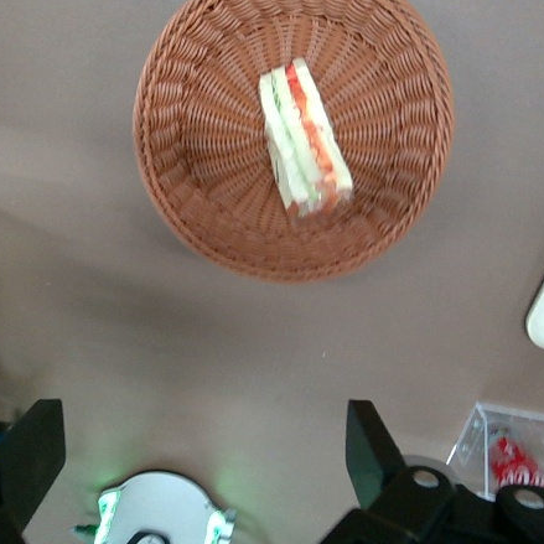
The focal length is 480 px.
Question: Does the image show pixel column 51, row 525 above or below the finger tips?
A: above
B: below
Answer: B

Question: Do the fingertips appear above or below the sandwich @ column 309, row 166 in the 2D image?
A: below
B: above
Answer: A

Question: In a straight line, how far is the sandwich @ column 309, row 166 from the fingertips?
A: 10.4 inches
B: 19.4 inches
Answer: A

